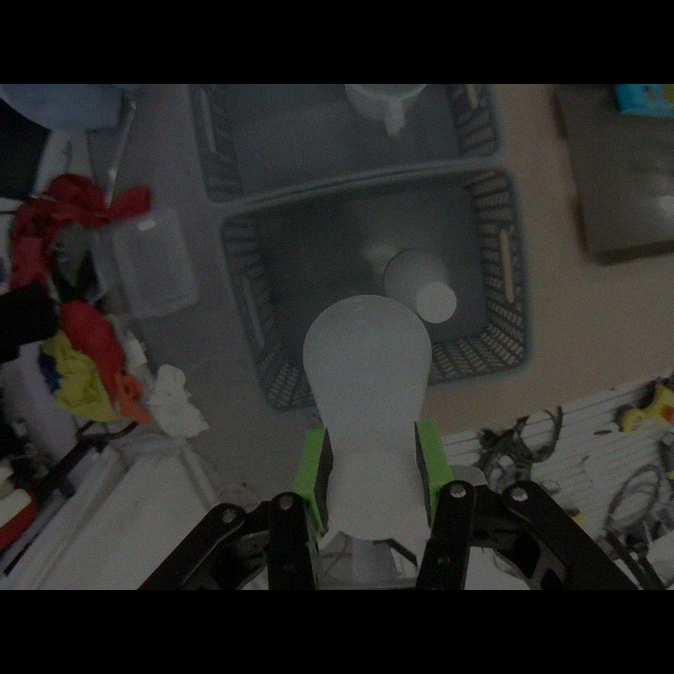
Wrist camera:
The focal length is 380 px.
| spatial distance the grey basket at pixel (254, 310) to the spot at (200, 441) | 1.345 metres. |
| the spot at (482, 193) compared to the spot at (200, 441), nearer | The spot at (482, 193). |
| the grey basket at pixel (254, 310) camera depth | 0.432 metres. |
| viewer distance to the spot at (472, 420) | 0.554 metres. |
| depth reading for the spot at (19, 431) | 1.594 metres. |
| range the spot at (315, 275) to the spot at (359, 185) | 0.168 metres. |
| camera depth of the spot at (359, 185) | 0.339 metres. |
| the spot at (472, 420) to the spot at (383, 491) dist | 0.473 metres. |
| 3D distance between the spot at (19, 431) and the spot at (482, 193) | 2.433 metres. |
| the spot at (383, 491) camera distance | 0.125 metres. |
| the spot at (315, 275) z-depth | 0.487 metres. |
